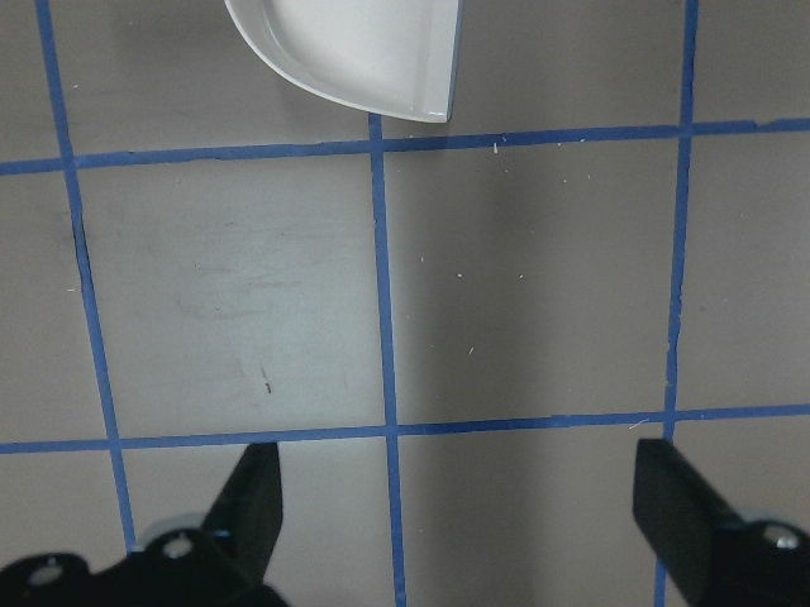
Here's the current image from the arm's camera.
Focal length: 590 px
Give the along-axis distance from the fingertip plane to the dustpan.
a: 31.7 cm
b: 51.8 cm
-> a
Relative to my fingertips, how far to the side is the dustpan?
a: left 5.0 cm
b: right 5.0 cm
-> a
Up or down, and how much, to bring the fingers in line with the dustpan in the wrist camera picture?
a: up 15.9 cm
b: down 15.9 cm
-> a
